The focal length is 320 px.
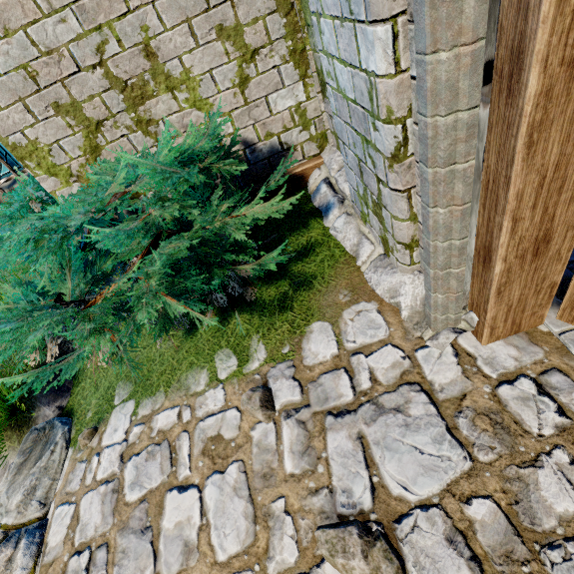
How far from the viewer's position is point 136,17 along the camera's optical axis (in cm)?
252

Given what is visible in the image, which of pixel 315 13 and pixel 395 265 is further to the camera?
pixel 395 265

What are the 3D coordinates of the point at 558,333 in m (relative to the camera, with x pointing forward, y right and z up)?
(1.73, 1.45, -0.25)

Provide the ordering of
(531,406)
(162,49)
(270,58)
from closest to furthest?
(531,406) → (162,49) → (270,58)

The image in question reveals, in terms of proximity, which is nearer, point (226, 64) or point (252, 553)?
point (252, 553)

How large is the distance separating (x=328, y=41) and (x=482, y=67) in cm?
113

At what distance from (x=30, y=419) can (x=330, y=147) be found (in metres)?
4.16

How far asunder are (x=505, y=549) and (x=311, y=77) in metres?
3.61

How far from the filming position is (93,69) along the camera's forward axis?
2.69 meters

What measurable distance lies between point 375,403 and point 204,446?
46.5 inches

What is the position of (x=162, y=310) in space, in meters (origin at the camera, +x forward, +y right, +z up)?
(2.11, -0.82, -0.16)

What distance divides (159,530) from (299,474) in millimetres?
966

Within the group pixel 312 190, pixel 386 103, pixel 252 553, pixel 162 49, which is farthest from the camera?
pixel 312 190

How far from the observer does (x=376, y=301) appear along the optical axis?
2.28 m

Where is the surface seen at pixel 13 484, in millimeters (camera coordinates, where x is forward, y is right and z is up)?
(2698, -2285, -1648)

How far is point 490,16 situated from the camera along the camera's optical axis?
920 mm

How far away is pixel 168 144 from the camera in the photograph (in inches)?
95.8

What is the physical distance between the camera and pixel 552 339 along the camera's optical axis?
1740 millimetres

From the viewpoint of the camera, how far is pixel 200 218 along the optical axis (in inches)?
100

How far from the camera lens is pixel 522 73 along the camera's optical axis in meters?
0.88

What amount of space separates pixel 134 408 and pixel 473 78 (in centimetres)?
297

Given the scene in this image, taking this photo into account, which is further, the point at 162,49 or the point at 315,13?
the point at 162,49

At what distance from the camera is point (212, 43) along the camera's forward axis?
274 cm
